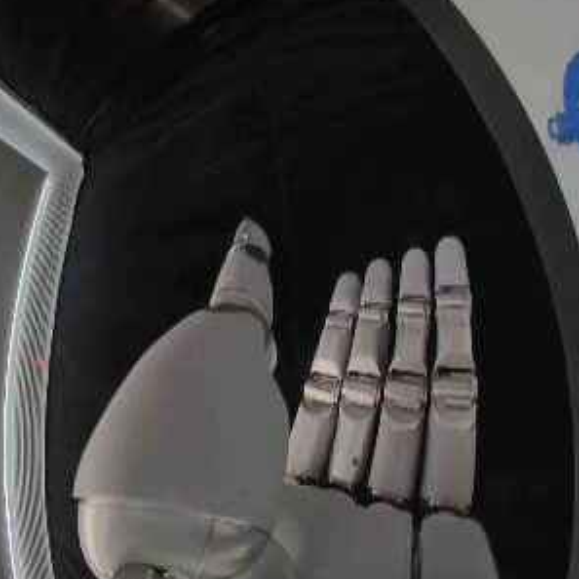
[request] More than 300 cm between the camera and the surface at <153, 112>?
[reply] No
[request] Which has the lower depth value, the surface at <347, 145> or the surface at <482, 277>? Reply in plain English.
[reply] I'd say the surface at <482, 277>.
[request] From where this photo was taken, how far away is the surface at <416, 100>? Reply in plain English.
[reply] That's 66.8 cm.
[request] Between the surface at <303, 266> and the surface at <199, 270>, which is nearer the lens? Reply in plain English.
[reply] The surface at <303, 266> is closer to the camera.
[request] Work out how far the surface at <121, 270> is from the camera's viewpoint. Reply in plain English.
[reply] The surface at <121, 270> sits about 88.7 cm away.
